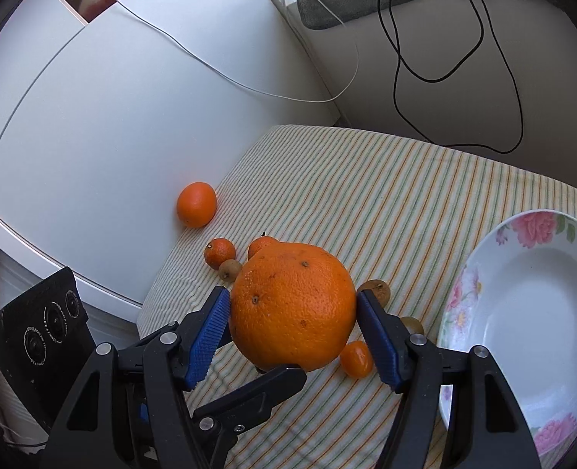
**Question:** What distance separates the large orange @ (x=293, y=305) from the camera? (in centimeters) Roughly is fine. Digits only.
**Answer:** 10

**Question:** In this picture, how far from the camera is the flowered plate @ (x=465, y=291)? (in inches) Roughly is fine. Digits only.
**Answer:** 5

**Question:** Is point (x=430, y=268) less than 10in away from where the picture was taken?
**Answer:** Yes

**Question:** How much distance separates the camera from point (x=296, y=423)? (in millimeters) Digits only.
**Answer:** 145

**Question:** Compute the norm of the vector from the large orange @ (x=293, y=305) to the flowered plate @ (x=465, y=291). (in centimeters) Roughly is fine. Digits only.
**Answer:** 11

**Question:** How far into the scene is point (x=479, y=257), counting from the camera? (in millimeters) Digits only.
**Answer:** 115

